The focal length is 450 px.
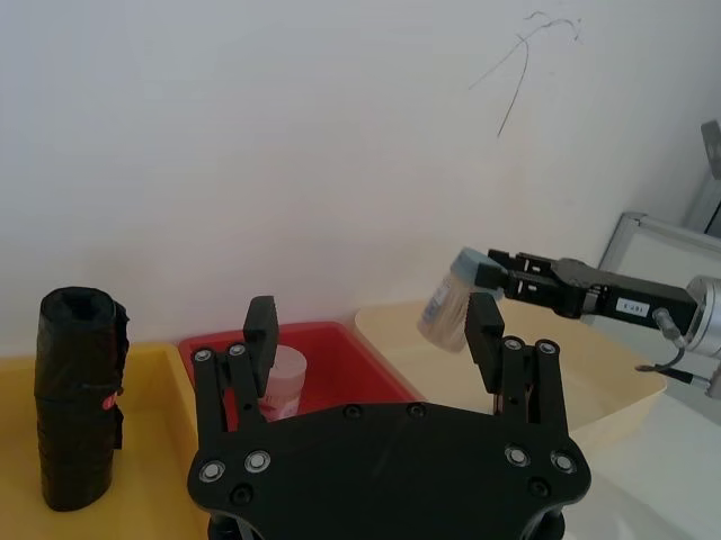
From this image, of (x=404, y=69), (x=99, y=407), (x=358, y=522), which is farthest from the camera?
(x=404, y=69)

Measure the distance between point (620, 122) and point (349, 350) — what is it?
59.1cm

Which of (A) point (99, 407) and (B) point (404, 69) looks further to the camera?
(B) point (404, 69)

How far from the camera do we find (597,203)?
79.0cm

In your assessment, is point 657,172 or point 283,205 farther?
point 657,172

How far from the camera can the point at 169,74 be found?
1.067 ft

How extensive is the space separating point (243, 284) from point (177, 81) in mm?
185

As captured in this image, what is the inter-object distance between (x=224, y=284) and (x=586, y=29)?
57.4 cm

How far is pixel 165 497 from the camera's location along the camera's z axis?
1.144ft

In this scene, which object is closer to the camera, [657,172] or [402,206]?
[402,206]

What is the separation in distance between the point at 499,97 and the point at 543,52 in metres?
0.09

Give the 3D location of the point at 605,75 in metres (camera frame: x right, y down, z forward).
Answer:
(0.364, -0.290, 0.648)

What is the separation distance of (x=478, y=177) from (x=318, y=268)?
0.26m

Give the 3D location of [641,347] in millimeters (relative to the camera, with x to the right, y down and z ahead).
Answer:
(536, 143, 835)

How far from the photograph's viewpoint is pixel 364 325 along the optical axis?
0.56m

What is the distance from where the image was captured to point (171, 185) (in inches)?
13.91

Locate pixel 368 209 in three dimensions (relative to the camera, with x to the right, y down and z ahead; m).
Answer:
(0.011, -0.069, 0.493)

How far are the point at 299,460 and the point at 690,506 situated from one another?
61.3 centimetres

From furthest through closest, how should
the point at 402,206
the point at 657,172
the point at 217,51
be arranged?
the point at 657,172
the point at 402,206
the point at 217,51

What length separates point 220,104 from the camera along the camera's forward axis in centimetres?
35.5

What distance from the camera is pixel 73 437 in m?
0.29

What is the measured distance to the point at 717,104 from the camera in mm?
904

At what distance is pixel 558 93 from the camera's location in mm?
609
